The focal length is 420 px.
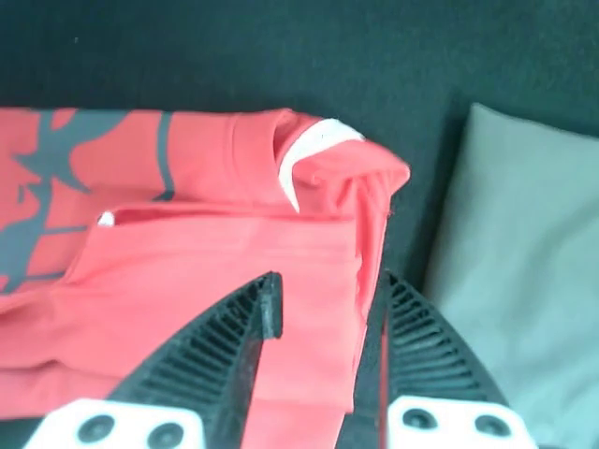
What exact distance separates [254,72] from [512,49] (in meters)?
0.126

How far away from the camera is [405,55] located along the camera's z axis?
0.203 m

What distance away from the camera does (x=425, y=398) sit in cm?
8.2

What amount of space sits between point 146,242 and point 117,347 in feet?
0.159

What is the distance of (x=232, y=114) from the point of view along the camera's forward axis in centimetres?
19.9

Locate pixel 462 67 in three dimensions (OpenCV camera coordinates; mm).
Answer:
(74, -76, 206)

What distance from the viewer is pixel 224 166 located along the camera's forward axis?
182 millimetres

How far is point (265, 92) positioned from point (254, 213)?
5.9 cm

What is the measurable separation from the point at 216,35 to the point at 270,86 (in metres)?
0.033

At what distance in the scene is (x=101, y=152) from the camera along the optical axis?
17.9cm

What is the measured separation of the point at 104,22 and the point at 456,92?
0.548 feet

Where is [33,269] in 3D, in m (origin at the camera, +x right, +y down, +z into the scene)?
(-0.122, 0.020, 0.186)

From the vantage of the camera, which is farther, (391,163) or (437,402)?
(391,163)

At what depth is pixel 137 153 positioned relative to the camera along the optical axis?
17.9 centimetres

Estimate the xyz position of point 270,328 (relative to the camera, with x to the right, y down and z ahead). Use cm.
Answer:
(-1.2, 3.0, 12.2)

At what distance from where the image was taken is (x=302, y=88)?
20.0 centimetres

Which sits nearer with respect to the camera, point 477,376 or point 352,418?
point 477,376

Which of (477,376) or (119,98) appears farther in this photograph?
(119,98)

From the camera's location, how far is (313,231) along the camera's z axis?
18.8 cm

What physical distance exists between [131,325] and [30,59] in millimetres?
128

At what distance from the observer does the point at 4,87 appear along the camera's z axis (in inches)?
7.44
